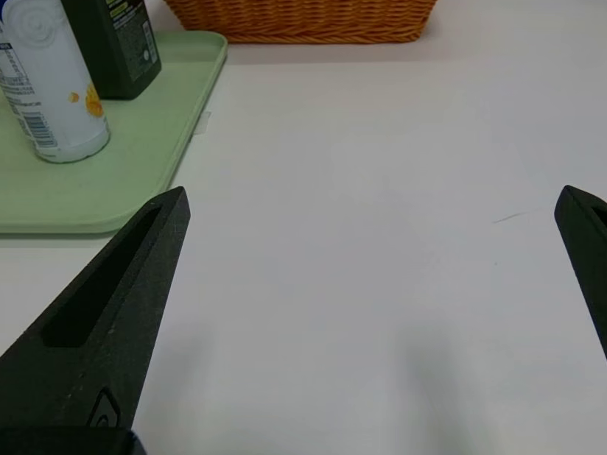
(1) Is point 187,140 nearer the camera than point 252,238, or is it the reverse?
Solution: point 252,238
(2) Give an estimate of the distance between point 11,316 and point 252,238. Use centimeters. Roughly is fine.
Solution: 12 centimetres
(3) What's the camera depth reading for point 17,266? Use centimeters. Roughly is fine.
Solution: 25 centimetres
